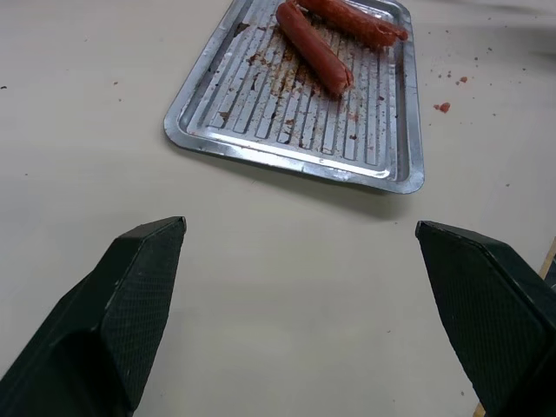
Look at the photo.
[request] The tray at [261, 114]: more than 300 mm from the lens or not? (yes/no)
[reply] No
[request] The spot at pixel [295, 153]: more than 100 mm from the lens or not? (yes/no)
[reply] Yes
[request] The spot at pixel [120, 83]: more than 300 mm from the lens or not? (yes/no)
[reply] No
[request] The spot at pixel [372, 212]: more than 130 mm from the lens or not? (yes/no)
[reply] Yes
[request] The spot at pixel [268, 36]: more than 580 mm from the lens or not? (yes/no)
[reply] No
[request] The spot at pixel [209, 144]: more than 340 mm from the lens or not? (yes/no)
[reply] No
